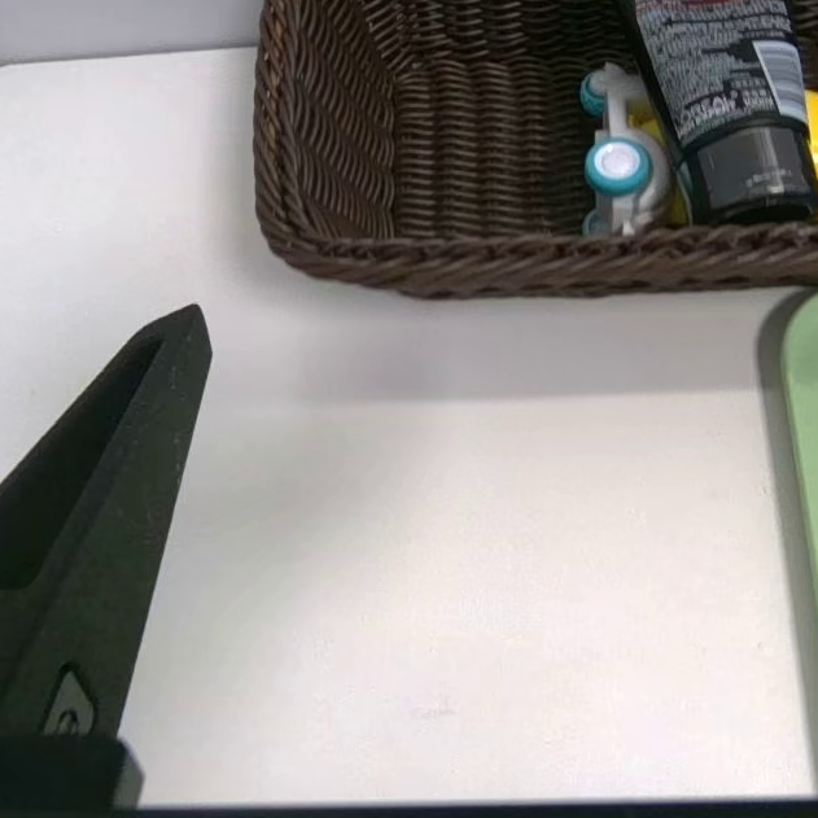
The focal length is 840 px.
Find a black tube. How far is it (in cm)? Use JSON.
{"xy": [724, 79], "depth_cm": 30.6}
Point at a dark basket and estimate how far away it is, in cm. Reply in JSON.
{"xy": [537, 263], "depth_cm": 28.4}
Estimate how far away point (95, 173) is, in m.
0.45
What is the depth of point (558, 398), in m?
0.37
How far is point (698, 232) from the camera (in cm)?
28.2
